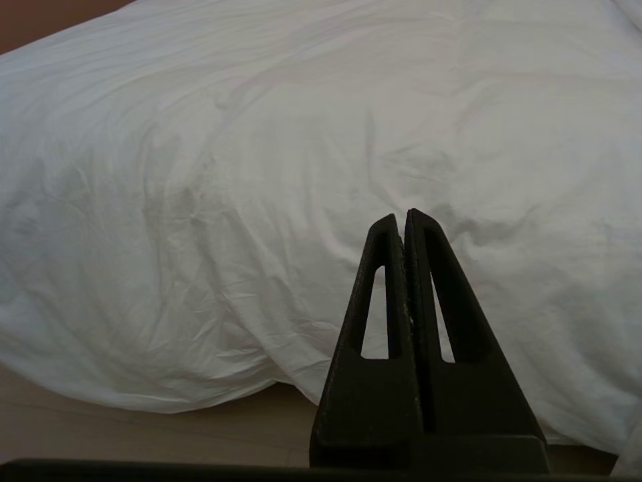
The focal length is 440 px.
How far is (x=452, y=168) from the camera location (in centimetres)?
47.5

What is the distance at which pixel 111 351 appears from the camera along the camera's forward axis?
0.648 m

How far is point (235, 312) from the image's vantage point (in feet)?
1.771

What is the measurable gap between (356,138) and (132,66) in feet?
1.297

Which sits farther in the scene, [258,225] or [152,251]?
[152,251]

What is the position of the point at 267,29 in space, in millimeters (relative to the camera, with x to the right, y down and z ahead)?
(-94, -379, 802)

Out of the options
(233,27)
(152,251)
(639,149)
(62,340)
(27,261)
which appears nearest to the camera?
(639,149)

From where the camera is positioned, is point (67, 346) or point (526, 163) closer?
point (526, 163)

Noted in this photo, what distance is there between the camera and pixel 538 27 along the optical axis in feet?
2.482

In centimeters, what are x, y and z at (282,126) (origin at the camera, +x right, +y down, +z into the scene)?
(-4.5, -13.8, 54.1)

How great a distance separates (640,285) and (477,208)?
185mm

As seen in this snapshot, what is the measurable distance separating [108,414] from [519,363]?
2.649ft

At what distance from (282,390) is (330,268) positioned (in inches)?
19.77

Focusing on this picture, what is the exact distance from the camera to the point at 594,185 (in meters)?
0.438

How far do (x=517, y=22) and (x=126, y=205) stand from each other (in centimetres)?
73.8

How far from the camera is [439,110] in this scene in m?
0.525

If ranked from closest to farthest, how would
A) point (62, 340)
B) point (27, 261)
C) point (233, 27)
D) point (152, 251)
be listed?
point (152, 251)
point (27, 261)
point (62, 340)
point (233, 27)

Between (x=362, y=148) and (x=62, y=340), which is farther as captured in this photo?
(x=62, y=340)

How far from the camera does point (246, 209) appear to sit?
0.514 m

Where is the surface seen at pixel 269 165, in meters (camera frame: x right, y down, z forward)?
(-0.059, -0.088, 0.523)

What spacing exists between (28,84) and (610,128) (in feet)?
2.545

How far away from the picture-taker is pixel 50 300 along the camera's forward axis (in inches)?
26.21

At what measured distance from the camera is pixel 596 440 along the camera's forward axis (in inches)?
19.67
